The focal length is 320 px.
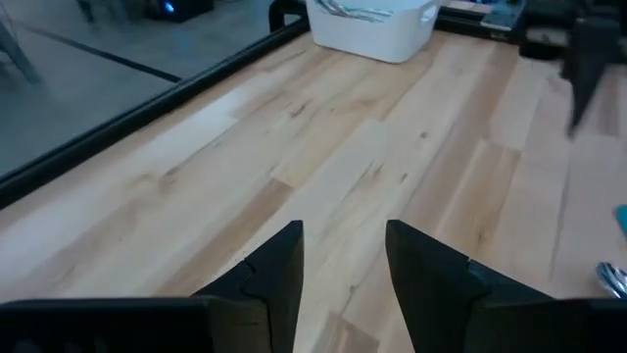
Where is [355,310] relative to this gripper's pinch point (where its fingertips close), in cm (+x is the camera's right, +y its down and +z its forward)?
(1.8, 7.6, 12.1)

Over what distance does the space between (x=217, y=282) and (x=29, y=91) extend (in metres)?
2.958

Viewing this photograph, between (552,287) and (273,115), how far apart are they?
0.334 m

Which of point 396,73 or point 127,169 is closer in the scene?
point 127,169

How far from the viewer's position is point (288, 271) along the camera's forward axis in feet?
0.245

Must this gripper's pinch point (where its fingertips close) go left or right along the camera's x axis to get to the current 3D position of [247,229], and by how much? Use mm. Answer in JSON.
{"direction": "left", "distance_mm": 72}

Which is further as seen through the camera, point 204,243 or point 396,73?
point 396,73

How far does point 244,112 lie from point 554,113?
15.57 inches

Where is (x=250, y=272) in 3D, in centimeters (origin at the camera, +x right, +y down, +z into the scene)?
(-1.4, 2.0, 6.8)

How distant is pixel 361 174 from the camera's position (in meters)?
0.329

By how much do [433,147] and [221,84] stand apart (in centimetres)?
31.3

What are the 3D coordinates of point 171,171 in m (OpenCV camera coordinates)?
(-0.156, -0.009, 0.341)

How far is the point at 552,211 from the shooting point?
0.944 ft

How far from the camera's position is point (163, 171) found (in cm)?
34.2

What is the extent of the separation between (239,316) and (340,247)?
231mm

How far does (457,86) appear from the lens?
44.6 cm

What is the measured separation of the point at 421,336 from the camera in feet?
0.262

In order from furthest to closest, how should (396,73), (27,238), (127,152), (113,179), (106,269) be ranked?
(396,73) → (127,152) → (113,179) → (27,238) → (106,269)

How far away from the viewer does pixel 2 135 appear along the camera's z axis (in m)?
1.832

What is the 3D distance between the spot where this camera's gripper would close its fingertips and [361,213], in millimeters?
187

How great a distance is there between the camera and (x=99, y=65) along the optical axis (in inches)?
96.25

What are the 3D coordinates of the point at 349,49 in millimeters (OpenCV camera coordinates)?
(54, -216, 525)

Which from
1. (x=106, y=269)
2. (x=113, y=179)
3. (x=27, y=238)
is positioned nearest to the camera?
(x=106, y=269)

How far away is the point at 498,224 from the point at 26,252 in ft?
1.358

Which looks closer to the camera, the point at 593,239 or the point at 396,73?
the point at 593,239

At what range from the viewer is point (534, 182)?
0.314m

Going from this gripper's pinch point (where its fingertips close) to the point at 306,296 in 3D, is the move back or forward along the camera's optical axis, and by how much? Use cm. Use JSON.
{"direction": "forward", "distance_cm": 13.0}
